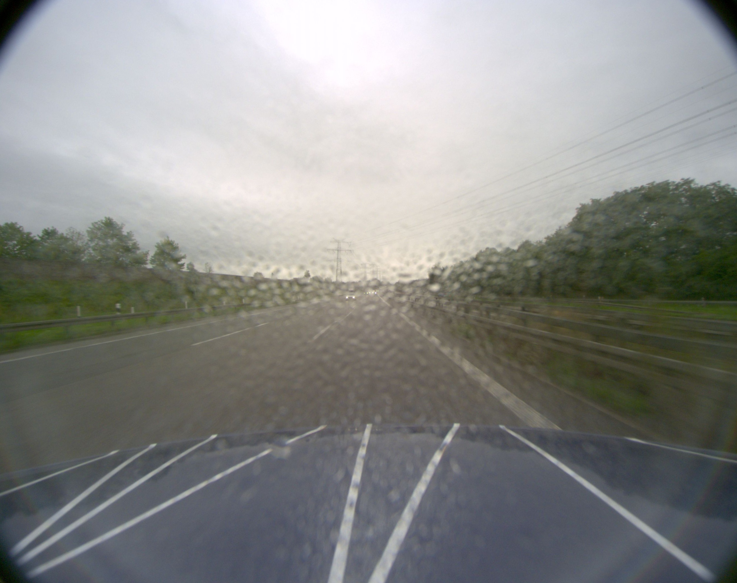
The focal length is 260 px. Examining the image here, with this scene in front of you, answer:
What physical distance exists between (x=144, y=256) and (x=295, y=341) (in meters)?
43.8

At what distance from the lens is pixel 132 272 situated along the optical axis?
32.7 metres

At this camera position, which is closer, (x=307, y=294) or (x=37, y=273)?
(x=37, y=273)

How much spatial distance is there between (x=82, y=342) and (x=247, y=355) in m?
10.1

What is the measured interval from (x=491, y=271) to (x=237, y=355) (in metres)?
80.2

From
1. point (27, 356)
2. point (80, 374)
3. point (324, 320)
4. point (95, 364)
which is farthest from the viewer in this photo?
point (324, 320)

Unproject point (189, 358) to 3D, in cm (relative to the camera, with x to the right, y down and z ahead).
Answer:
(-491, 173, 703)

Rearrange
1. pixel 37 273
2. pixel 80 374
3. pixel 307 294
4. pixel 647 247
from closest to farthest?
1. pixel 80 374
2. pixel 37 273
3. pixel 647 247
4. pixel 307 294

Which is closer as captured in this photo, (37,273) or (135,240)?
(37,273)

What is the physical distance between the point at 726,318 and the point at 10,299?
5220cm

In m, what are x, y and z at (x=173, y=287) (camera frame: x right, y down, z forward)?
(-27.53, -0.96, 36.25)

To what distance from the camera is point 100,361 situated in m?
7.11

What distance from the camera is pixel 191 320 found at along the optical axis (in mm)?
17909

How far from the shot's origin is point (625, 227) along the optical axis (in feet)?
135

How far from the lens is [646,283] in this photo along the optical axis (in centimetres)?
3568

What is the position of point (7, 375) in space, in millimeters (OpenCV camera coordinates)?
(-8357, 1871, 5967)

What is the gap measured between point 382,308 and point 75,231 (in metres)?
35.5

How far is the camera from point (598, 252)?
135 ft

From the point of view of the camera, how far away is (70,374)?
5.94 meters

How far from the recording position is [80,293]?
26044 mm

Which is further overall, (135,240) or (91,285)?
(135,240)

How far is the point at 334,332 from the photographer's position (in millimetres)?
10615

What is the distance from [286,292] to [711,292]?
7135 centimetres
